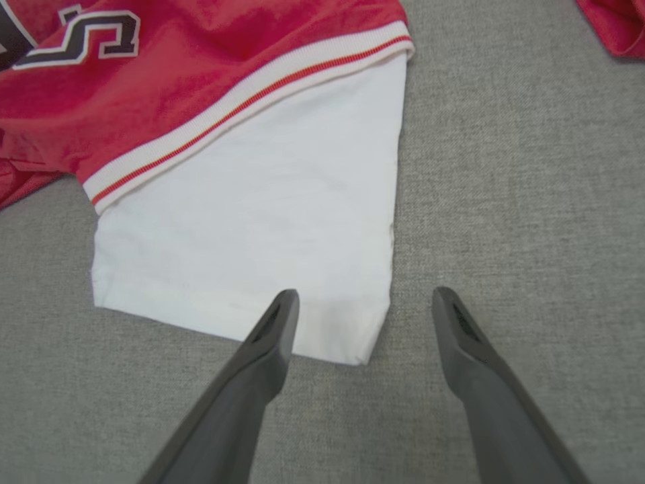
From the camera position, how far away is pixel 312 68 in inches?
5.47

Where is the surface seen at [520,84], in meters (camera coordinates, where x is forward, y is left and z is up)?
(0.111, -0.071, 0.057)

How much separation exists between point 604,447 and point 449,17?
0.530ft

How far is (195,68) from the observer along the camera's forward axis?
0.163 meters

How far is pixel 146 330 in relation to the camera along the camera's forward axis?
143 millimetres

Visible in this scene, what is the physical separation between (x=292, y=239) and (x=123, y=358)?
8.8cm

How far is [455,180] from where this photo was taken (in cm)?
10.9

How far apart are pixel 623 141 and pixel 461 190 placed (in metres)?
0.052

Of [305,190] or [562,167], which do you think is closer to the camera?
[562,167]

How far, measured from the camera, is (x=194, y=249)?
0.142 meters

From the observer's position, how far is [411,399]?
9.6 cm

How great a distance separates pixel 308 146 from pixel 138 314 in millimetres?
98

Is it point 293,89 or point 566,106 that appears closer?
point 566,106

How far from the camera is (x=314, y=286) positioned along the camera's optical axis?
11.7 cm

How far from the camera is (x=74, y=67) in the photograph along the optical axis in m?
0.180

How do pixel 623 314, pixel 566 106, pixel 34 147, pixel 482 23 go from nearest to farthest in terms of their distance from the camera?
pixel 623 314 → pixel 566 106 → pixel 482 23 → pixel 34 147

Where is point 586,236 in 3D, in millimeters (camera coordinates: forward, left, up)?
(89, -78, 1)

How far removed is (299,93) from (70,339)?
151 millimetres

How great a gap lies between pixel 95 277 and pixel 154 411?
0.211ft

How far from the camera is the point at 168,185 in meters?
0.159

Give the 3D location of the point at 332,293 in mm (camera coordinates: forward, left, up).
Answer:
(113, -4, -18)

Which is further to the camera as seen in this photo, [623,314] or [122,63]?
[122,63]

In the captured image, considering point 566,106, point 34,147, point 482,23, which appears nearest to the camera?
point 566,106
